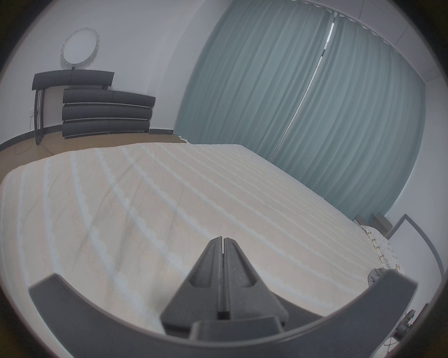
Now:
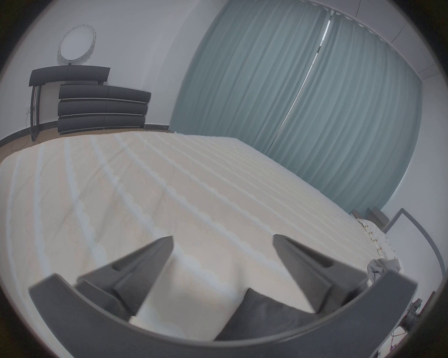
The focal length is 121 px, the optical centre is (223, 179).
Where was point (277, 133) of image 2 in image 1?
[282, 139]
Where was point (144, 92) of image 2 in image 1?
[148, 96]
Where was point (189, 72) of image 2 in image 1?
[193, 77]
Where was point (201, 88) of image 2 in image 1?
[205, 92]
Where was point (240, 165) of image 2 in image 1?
[246, 177]
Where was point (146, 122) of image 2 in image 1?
[151, 127]
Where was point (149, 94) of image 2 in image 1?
[153, 98]
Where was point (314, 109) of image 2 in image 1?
[318, 114]
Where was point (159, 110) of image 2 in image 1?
[163, 114]
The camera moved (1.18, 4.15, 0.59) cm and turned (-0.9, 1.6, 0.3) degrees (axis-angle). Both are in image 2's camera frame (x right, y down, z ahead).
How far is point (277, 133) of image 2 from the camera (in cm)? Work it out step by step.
In image 1: (282, 139)
Lens distortion: too large to triangulate
Depth ~ 123.7 cm
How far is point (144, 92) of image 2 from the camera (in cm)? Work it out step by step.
In image 1: (148, 96)
Lens distortion: too large to triangulate
Depth ~ 123.1 cm
